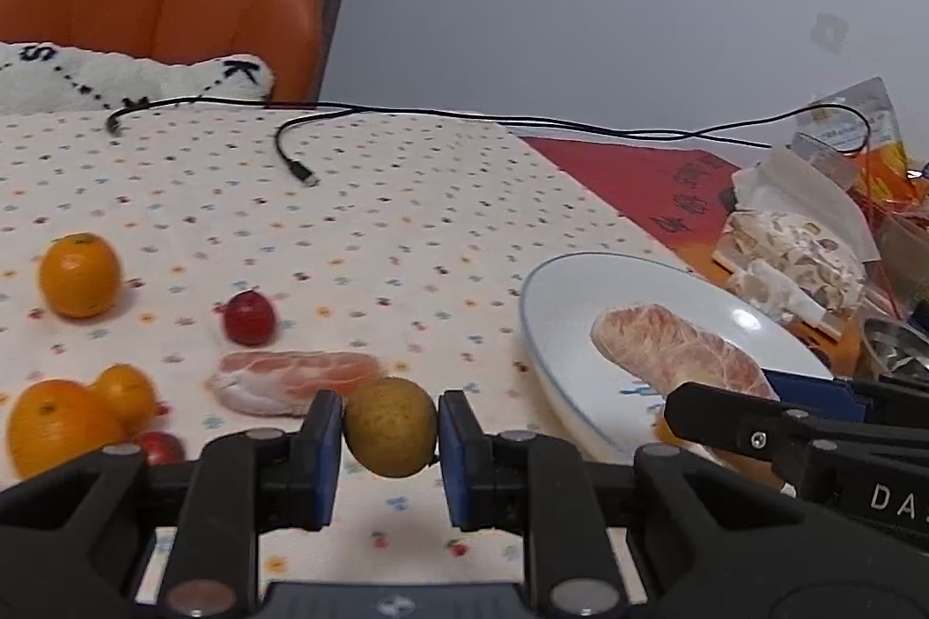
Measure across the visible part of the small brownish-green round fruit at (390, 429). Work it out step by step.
Real span ≈ 2.4 cm
Opposite edges: (390, 377), (390, 477)
Apparent span = 477 - 377 = 100 px
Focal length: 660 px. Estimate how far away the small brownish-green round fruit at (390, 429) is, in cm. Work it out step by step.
Distance from the camera = focal length × real span / apparent span = 660 × 2.4 / 100 = 15.8 cm
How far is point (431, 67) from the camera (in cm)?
153.0
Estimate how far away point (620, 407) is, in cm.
30.9
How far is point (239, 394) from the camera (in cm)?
24.9
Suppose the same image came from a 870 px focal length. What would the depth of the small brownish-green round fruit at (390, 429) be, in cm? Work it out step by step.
Distance from the camera = focal length × real span / apparent span = 870 × 2.4 / 100 = 20.9 cm
